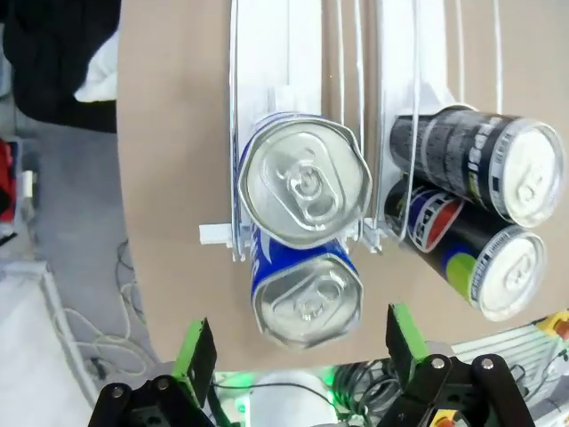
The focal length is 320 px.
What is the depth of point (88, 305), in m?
1.23
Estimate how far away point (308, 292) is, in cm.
13.6
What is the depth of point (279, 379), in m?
0.48
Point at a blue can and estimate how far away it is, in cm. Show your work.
Position in the image: (307, 291)
Opposite edges: (252, 286), (362, 286)
Apparent size = 362 - 252 = 110 px
Real size ≈ 4.9 cm
Depth = focal length × real size / apparent size = 320 × 4.9 / 110 = 14.3 cm
